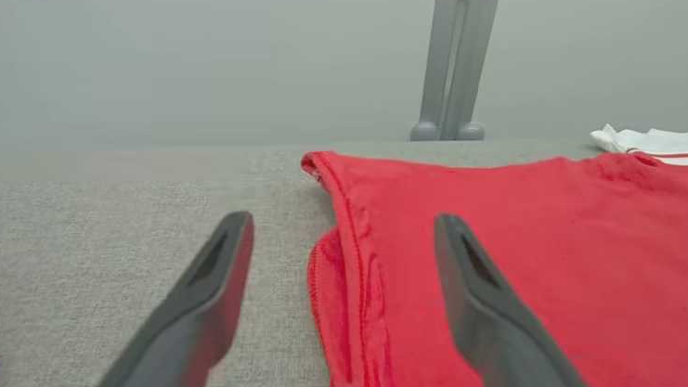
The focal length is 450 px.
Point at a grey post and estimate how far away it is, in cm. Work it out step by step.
Location: (464, 13)
Endpoints: (434, 7), (494, 16)
Span in the image = √((494 - 434)² + (16 - 7)²) = 61 px
Physical span ≈ 7.9 cm
Distance from the camera = focal length × physical span / span in the image = 450 × 7.9 / 61 = 58.3 cm
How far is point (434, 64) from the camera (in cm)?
61.6
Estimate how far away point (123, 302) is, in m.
0.218
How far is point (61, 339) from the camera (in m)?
0.201
